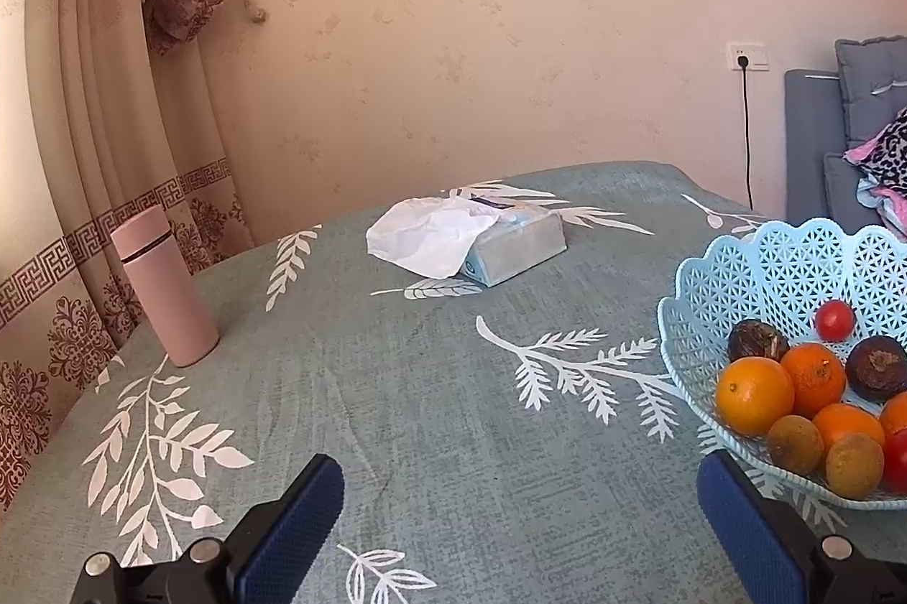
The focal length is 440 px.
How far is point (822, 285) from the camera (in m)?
0.25
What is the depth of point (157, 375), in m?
0.34
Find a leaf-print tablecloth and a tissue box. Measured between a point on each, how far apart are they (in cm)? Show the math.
Leaf-print tablecloth: at (453, 431), depth: about 24.3 cm
Tissue box: at (518, 248), depth: about 37.5 cm
Gap across the image: about 13.2 cm
Depth gap = 37.5 - 24.3 = 13.2 cm
Distance = sqrt(gap across the image^2 + depth gap^2) = sqrt(13.2^2 + 13.2^2) = 18.7 cm
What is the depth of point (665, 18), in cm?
97.4
